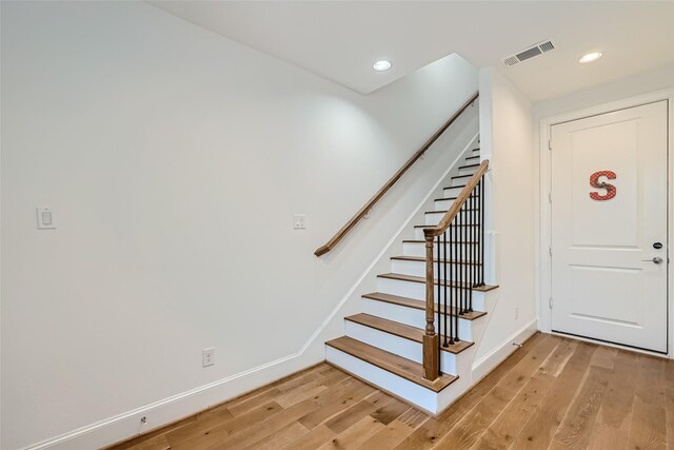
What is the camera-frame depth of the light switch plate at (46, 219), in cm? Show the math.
Edges: (45, 207), (45, 229)
Actual span across the line of sight ≈ 10.7 cm
Span in the image = 229 - 207 = 22 px
Focal length ≈ 310 px
Depth = focal length * actual span / span in the image = 310 * 10.7 / 22 = 150.8 cm
